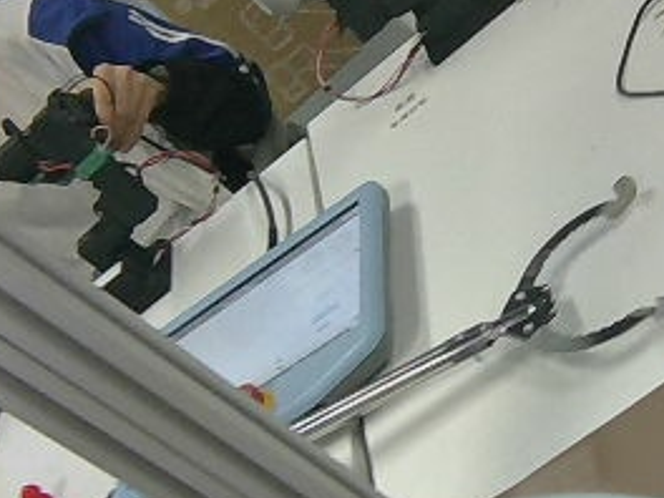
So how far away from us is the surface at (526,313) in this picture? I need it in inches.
The surface at (526,313) sits about 31 in away.
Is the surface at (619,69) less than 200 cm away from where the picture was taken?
Yes.
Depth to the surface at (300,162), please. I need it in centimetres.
123 cm, roughly.
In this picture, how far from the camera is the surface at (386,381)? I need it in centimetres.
Roughly 85 cm.
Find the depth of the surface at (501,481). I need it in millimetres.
That's 747 mm.
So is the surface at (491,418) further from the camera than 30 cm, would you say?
Yes.
